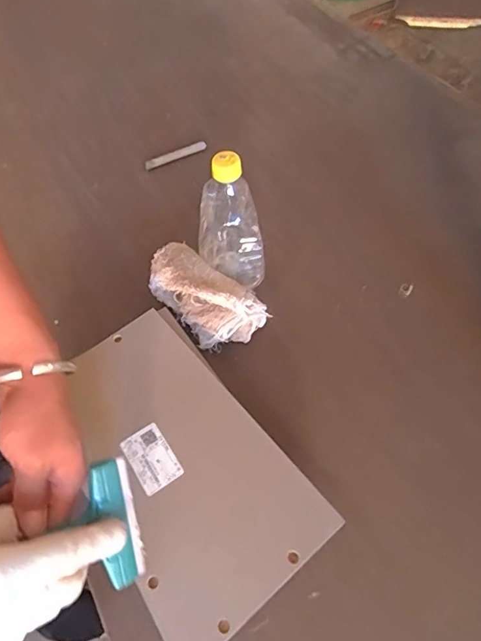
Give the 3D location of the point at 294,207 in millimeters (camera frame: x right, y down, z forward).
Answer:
(80, -172, 713)

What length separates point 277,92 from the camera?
84.3 cm

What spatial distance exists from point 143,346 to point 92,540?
0.758 feet

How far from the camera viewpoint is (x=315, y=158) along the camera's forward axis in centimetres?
77.1

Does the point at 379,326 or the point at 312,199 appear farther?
the point at 312,199

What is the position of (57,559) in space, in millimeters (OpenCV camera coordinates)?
(-122, 158, 310)

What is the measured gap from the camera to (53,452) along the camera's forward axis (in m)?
0.33

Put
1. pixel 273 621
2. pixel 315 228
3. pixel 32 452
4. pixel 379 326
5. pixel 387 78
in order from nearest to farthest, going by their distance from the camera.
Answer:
pixel 32 452, pixel 273 621, pixel 379 326, pixel 315 228, pixel 387 78

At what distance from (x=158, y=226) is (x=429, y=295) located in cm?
38.4

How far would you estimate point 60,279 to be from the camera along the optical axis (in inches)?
23.96

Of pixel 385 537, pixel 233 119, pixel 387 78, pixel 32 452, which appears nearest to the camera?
pixel 32 452

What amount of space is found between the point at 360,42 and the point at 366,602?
962 millimetres

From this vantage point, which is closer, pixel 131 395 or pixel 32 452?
pixel 32 452

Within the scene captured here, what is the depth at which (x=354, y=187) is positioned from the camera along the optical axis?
0.73 metres

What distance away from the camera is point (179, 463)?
1.493 ft

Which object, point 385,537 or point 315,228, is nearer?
point 385,537

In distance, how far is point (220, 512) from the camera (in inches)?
17.27

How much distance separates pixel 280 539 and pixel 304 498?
0.135 feet

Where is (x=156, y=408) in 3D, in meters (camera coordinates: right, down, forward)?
(-0.088, 0.090, 0.485)

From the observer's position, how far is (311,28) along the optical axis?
3.047 ft

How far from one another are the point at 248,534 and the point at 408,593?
16.4cm

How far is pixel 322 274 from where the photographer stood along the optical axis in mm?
644

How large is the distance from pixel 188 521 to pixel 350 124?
2.255ft
